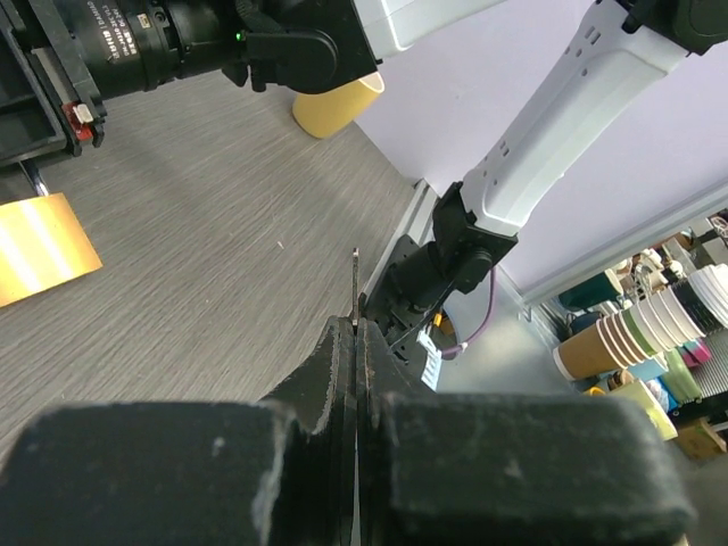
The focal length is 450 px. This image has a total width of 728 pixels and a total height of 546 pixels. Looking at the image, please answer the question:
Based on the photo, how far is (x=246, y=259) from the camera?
0.386 m

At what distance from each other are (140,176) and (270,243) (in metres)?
0.122

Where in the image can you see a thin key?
(355, 284)

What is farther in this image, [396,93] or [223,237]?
[396,93]

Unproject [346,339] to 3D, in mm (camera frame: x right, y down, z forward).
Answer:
(-5, 17, 121)

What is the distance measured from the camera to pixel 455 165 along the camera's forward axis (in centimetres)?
74.2

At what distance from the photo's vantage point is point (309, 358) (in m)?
0.106

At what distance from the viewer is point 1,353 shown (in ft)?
0.750

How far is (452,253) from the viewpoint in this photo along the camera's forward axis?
1.464 ft

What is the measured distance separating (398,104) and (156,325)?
55.2 cm

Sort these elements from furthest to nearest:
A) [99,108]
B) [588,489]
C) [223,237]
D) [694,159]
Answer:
1. [694,159]
2. [223,237]
3. [99,108]
4. [588,489]

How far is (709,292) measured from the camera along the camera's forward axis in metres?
0.627

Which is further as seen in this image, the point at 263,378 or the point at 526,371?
the point at 526,371

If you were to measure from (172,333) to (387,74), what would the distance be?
0.553m

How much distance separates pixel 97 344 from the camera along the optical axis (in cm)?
26.4

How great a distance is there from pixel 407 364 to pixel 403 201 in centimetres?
29.6

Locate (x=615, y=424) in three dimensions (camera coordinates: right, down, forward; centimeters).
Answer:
(1.9, 1.1, 3.3)

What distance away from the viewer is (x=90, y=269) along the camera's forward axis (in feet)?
0.874
